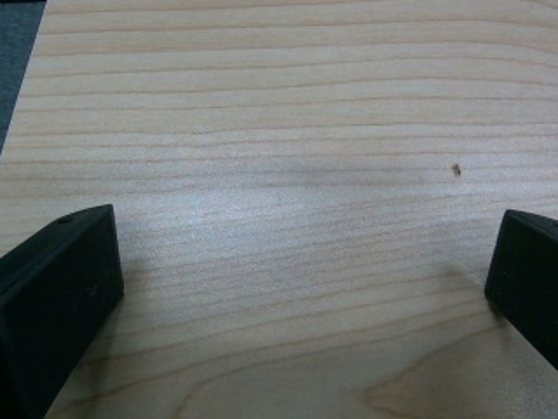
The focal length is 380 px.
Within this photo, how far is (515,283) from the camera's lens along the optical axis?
0.077 m

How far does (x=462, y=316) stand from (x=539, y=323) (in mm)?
28

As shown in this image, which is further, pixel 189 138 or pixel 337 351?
pixel 189 138

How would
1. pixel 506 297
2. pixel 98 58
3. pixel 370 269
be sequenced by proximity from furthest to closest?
pixel 98 58 → pixel 370 269 → pixel 506 297

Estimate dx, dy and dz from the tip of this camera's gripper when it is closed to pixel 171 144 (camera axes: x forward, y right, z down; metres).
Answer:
(0.004, -0.040, -0.028)

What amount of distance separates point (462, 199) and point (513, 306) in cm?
4.1

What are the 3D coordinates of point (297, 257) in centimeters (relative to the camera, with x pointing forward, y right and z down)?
(10.4, 0.5, 1.3)

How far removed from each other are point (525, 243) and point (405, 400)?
4.6cm

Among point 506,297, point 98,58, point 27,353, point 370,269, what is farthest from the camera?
point 98,58

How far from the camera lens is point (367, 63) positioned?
5.21 inches

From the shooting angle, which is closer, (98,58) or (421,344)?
(421,344)

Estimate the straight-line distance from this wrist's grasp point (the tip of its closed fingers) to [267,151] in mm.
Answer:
28

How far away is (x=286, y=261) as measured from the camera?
0.340 feet

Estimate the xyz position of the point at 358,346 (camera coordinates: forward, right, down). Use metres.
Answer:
(0.095, 0.020, 0.034)

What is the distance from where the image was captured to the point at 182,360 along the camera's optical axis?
0.093 metres

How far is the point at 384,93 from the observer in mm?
127

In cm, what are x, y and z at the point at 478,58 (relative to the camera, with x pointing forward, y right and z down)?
(13.4, 7.0, -5.3)

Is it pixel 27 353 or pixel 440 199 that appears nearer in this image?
pixel 27 353

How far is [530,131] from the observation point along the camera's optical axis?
12.3cm

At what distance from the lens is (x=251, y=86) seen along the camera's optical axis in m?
0.128

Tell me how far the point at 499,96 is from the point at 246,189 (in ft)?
0.297

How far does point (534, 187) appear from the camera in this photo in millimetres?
114

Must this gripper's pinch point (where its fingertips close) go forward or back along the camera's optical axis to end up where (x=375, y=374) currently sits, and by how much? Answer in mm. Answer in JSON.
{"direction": "back", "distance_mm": 21}

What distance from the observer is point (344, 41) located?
13.6 centimetres

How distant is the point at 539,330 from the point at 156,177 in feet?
0.331

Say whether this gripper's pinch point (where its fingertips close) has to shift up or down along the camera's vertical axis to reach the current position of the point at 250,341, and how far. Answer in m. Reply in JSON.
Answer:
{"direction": "down", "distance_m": 0.026}

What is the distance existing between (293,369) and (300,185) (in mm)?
50
